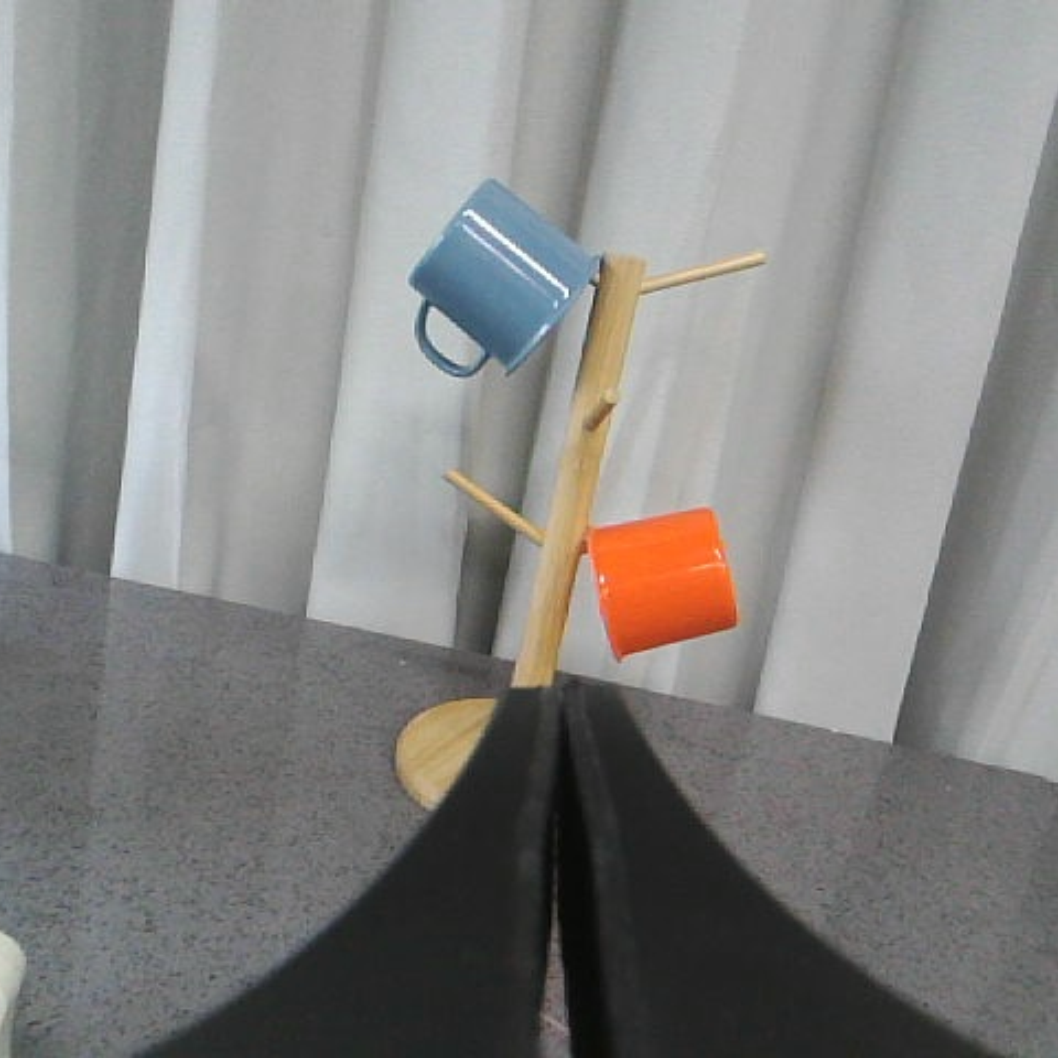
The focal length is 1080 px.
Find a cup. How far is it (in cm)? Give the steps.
Location: (503, 274)
Opposite edges: (433, 247), (547, 333)
Span in the image = sqrt((547 - 433)**2 + (333 - 247)**2) = 143 px
Real span ~ 6.6 cm
Distance from the camera = focal length * real span / span in the image = 1080 * 6.6 / 143 = 49.8 cm
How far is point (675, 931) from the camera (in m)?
0.069
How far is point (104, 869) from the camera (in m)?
0.468
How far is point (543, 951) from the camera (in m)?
0.070
